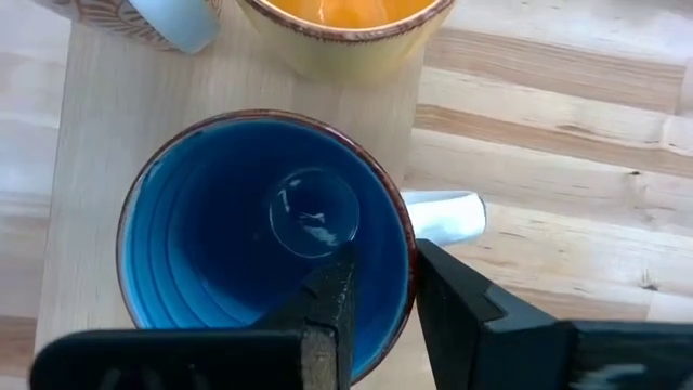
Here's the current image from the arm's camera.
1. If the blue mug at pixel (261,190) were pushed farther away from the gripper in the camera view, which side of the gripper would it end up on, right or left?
left
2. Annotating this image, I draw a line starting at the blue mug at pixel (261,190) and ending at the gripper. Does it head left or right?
right
